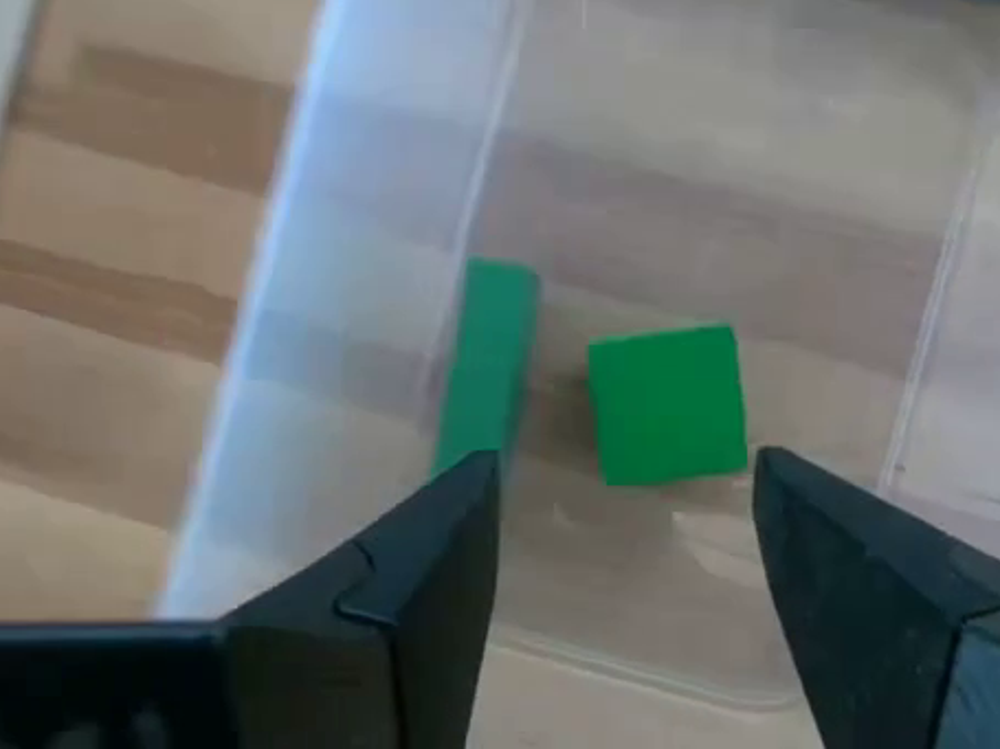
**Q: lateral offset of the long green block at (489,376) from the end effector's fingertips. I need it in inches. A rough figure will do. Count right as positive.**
-1

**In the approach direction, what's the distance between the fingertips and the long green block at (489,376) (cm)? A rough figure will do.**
5

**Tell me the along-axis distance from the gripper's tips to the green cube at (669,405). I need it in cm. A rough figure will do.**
4

